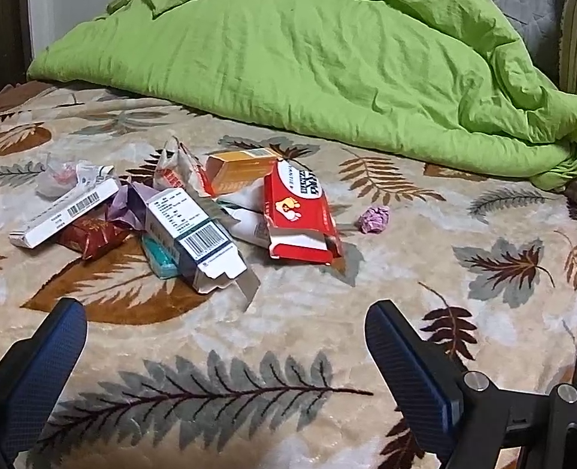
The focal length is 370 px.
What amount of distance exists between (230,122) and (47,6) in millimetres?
983

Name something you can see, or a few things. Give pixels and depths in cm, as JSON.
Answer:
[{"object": "orange box", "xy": [238, 169], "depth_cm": 37.7}, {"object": "purple ball", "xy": [376, 218], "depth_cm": 39.8}]

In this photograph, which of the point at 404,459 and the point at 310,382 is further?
the point at 310,382

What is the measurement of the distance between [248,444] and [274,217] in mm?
191

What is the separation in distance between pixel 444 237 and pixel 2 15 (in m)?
1.349

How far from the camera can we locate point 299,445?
206mm

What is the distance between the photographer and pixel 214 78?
606mm

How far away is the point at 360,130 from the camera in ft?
1.909

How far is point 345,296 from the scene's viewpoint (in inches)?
12.54

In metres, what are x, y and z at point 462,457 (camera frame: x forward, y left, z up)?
(0.056, -0.035, -0.043)

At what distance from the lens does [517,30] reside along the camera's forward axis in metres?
0.685

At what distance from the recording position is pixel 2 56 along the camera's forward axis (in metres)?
0.832

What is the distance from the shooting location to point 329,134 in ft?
1.944

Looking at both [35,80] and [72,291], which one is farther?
[35,80]

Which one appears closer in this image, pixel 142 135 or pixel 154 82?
pixel 142 135

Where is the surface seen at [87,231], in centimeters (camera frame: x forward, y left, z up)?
(28.4, 17.2, 0.0)

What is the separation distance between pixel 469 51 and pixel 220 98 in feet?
1.764

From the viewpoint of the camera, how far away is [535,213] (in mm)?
497
